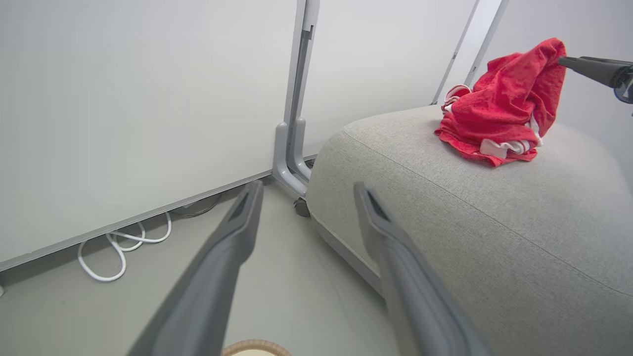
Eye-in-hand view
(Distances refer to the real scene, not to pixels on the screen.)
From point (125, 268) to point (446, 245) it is 64.0 centimeters.
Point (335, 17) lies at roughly 65.2 centimeters from the camera.
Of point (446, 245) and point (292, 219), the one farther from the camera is point (292, 219).
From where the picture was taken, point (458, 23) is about 113.8 centimeters away.
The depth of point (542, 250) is 28.9 centimeters.
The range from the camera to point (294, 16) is 57.1 centimeters.
